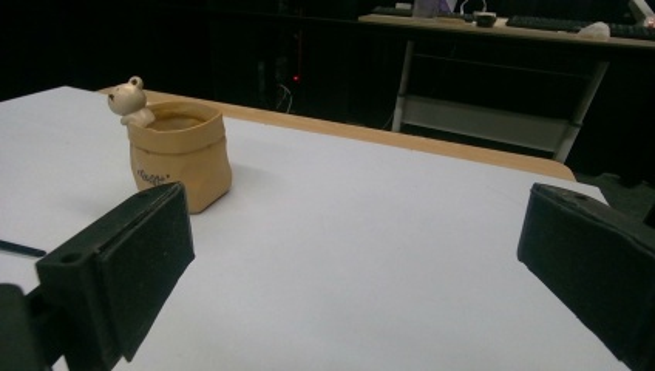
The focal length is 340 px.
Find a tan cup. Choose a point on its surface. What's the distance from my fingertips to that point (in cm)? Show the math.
Where the fingertips would meet: pixel (353, 205), depth ~ 11.2 cm
Tan cup: pixel (178, 149), depth ~ 25.3 cm
Ahead = object depth - fingertip depth = 25.3 - 11.2 = 14.1 cm
Right of the fingertips ~ -12.1 cm
Down from the fingertips ~ -3.4 cm
Total distance = sqrt(ahead**2 + right**2 + down**2) = sqrt(14.1**2 + (-12.1)**2 + (-3.4)**2) = 18.9 cm
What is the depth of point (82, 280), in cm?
5.3
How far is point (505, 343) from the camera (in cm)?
19.1
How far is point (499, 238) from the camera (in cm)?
27.1
